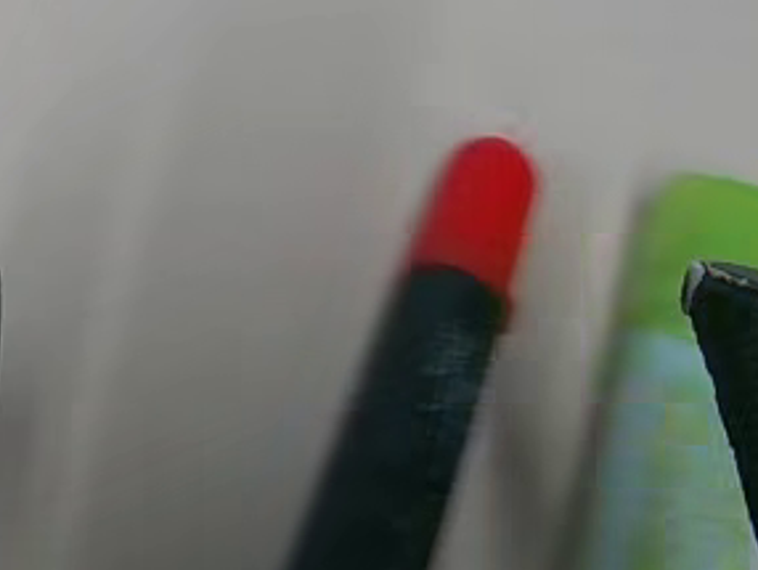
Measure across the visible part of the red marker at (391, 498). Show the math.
Physical span ~ 1.6 cm
Opposite edges: (323, 473), (445, 519)
Apparent span = sqrt((445 - 323)**2 + (519 - 473)**2) = 130 px
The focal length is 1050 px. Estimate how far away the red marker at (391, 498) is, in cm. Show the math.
Distance = focal length * physical span / apparent span = 1050 * 1.6 / 130 = 12.9 cm
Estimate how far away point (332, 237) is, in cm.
17.1
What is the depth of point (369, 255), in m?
0.17
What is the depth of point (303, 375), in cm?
15.6
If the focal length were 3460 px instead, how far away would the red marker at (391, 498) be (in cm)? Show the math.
Distance = focal length * physical span / apparent span = 3460 * 1.6 / 130 = 42.6 cm
